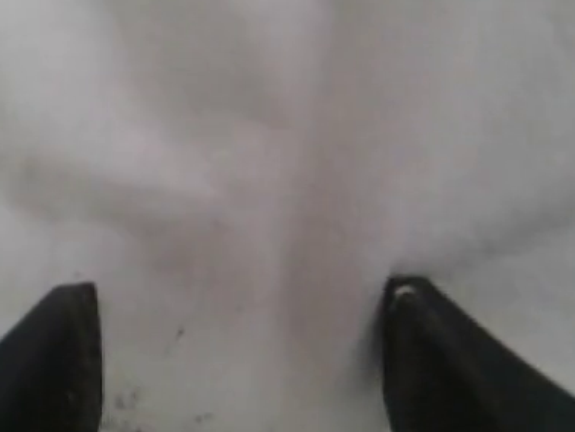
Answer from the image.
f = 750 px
Input: Estimate the distance between the camera and the surface at [391, 364].
A. 0.187 m B. 0.117 m C. 0.298 m
Output: B.
Input: From this vantage point, how far off is the surface at [486, 343]?
A. 0.097 m B. 0.276 m C. 0.057 m D. 0.164 m
Output: A.
Input: How far is the surface at [420, 292] from where the picture was taken?
A. 0.211 m B. 0.110 m C. 0.405 m D. 0.057 m
Output: B.
